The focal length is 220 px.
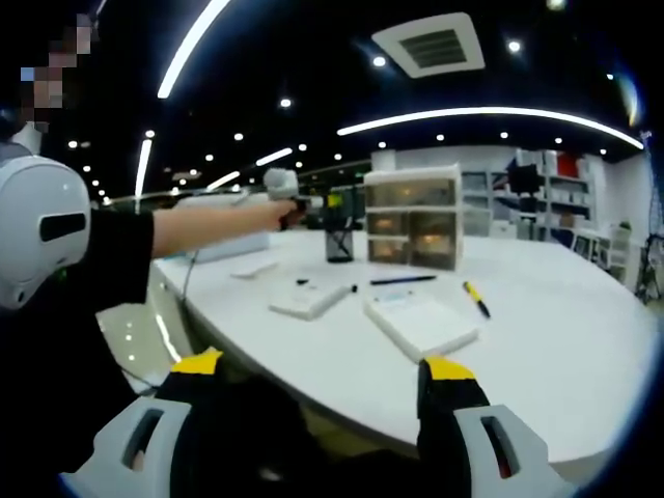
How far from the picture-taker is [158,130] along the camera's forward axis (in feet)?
8.86

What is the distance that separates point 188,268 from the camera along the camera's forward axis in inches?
26.06

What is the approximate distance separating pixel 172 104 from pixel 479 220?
433.3 centimetres

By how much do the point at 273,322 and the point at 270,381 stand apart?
10.4cm

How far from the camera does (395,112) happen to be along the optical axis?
326.7 cm

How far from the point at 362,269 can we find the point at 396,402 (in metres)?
0.40

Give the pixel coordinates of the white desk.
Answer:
(540, 342)

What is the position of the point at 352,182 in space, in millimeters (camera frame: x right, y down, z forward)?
(688, -1927, 5444)

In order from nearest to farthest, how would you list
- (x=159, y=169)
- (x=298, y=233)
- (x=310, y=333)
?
(x=310, y=333) < (x=298, y=233) < (x=159, y=169)

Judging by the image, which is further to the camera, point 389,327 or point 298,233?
point 298,233

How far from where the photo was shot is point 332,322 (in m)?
0.28

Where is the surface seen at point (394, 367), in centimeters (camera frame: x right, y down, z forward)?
(6.4, 10.4, 17.9)

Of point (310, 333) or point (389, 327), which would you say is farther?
point (310, 333)

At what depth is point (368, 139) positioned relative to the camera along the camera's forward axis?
4920 millimetres

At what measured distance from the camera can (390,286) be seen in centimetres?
39.2

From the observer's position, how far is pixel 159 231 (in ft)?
1.04

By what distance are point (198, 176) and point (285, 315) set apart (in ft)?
21.66

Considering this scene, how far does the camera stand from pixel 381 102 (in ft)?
9.74
